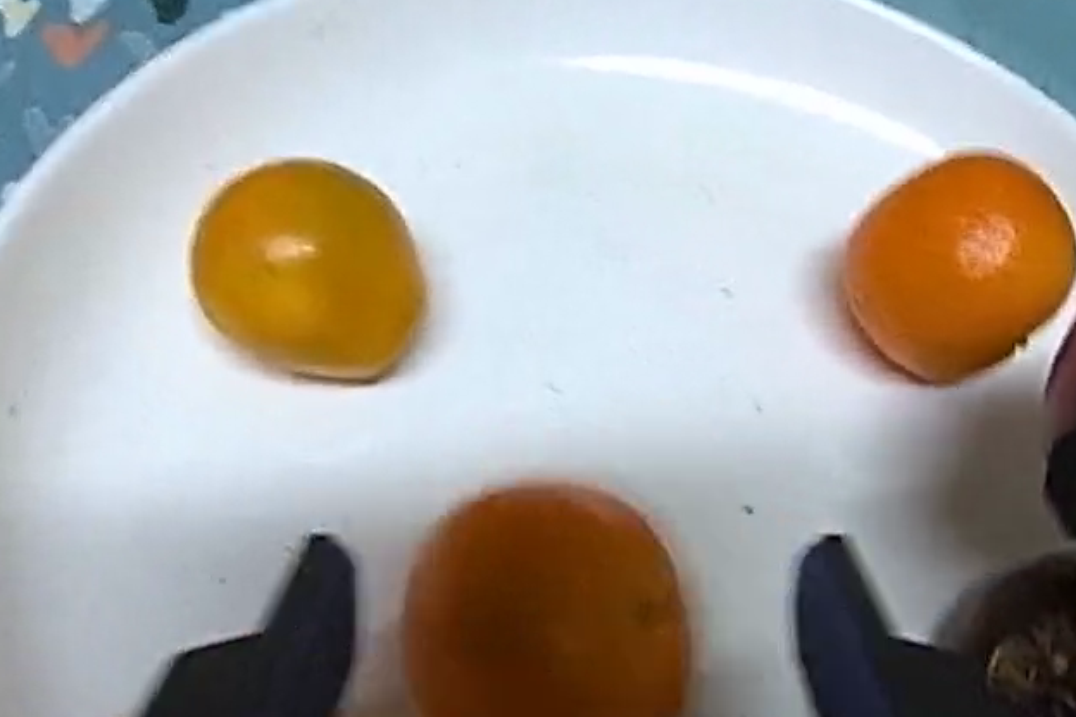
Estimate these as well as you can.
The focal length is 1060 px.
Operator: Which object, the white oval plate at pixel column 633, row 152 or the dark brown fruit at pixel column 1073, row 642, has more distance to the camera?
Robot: the white oval plate
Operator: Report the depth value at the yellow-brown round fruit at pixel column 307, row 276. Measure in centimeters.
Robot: 16.9 cm
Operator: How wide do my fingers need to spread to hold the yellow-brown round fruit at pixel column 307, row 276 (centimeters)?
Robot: 4.2 cm
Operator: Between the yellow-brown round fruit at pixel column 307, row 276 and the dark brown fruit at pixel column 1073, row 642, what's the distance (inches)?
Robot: 5.4 in
